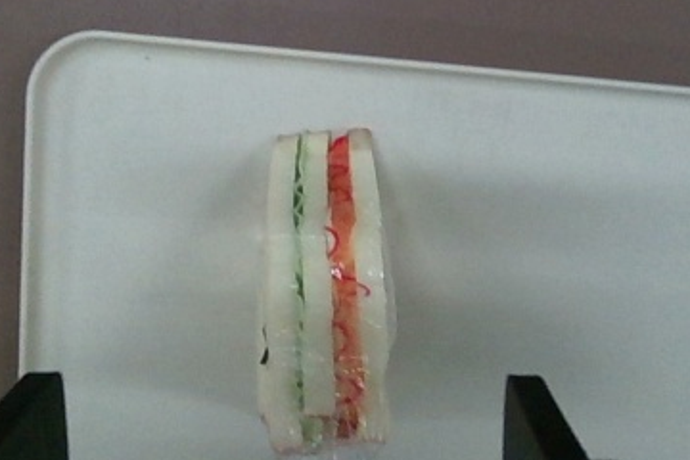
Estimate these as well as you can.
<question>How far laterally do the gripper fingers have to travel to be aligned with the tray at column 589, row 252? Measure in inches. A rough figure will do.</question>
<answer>right by 5 inches</answer>
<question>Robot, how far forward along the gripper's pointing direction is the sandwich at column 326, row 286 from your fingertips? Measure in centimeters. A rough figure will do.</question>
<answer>14 centimeters</answer>
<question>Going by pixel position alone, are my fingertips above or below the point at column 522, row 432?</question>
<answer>above</answer>
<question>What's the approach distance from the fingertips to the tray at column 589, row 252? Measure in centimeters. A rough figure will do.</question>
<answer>21 centimeters</answer>
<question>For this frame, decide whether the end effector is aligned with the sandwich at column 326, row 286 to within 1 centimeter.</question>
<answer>no</answer>
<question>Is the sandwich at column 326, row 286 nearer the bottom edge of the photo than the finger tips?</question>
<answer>no</answer>
